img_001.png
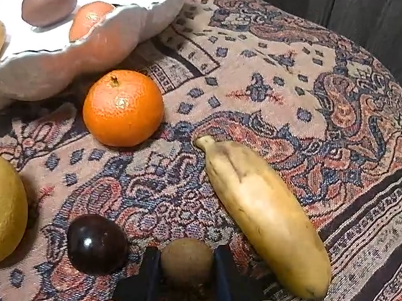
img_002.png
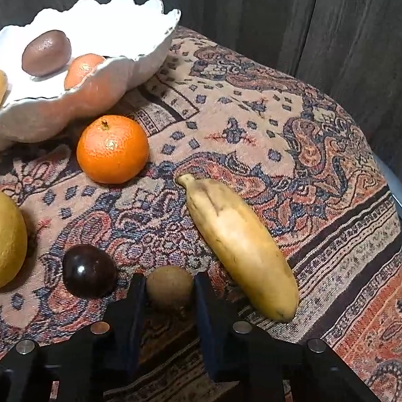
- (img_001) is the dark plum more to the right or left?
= left
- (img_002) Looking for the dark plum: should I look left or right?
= left
